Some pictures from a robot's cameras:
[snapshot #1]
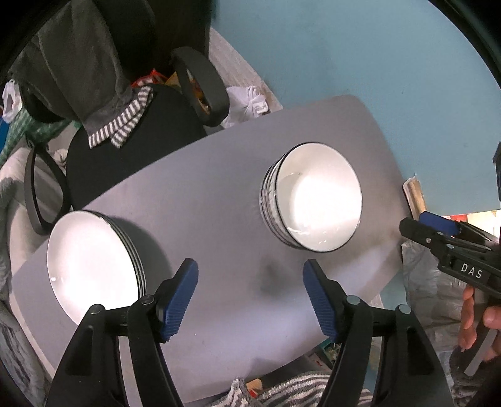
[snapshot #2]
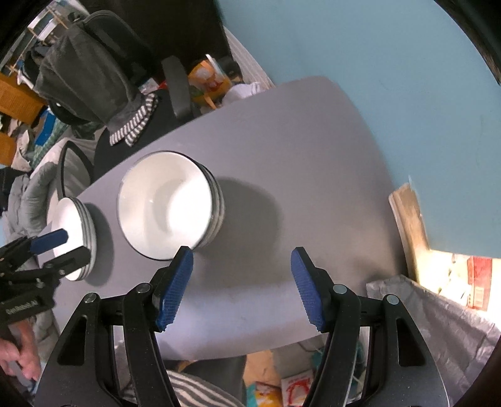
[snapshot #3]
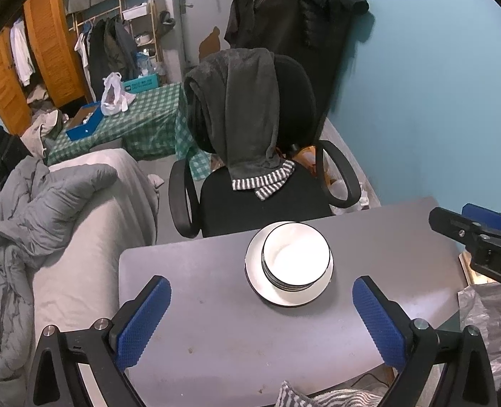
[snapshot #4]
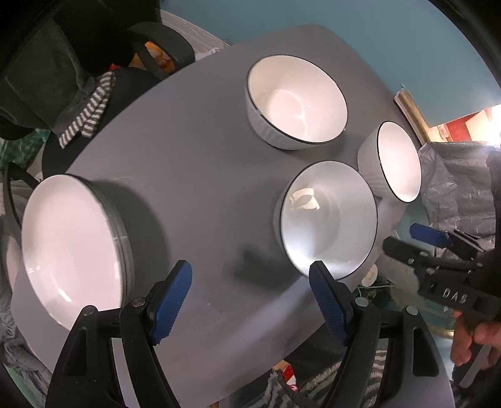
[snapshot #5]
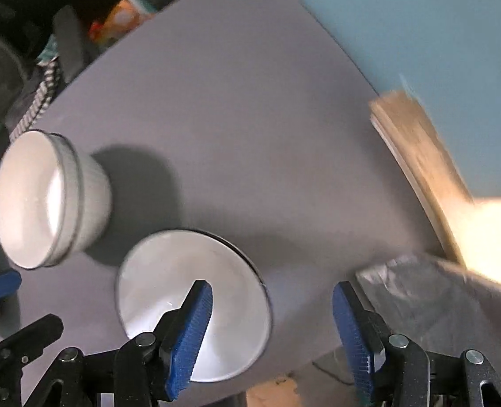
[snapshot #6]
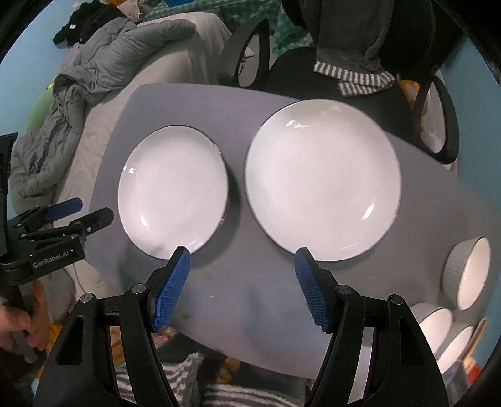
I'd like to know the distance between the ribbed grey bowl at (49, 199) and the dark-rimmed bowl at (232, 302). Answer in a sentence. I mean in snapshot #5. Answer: In the real scene, the ribbed grey bowl at (49, 199) and the dark-rimmed bowl at (232, 302) are separated by 5.7 inches, point to point.
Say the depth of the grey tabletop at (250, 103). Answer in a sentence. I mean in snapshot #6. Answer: The range from the camera to the grey tabletop at (250, 103) is 9.4 inches.
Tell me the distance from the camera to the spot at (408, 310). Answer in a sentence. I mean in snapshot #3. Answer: Looking through the camera, the spot at (408, 310) is about 14.5 inches away.
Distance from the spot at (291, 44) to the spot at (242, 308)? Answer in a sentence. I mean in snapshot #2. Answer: Taking depth into account, the spot at (242, 308) and the spot at (291, 44) are 20.3 inches apart.
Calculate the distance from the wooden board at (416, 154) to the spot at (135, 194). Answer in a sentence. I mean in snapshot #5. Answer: The direct distance between the wooden board at (416, 154) and the spot at (135, 194) works out to 9.3 inches.
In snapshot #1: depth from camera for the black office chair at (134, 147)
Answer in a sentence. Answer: The camera's distance to the black office chair at (134, 147) comes out to 17.7 inches.
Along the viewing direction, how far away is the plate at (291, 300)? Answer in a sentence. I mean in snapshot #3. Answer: Judging by eye, the plate at (291, 300) is 14.0 inches from the camera.
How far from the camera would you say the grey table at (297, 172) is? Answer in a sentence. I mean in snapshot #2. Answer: Seen from the camera, the grey table at (297, 172) lies at a depth of 10.1 inches.
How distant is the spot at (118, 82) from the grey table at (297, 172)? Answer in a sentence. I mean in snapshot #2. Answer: Taking depth into account, the grey table at (297, 172) and the spot at (118, 82) are 26.2 inches apart.
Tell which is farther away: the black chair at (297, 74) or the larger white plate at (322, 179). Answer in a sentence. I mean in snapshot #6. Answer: Ranking the black chair at (297, 74) and the larger white plate at (322, 179) by depth, the farther comes out as the black chair.
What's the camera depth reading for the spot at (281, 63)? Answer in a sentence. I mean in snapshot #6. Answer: The range from the camera to the spot at (281, 63) is 18.0 inches.
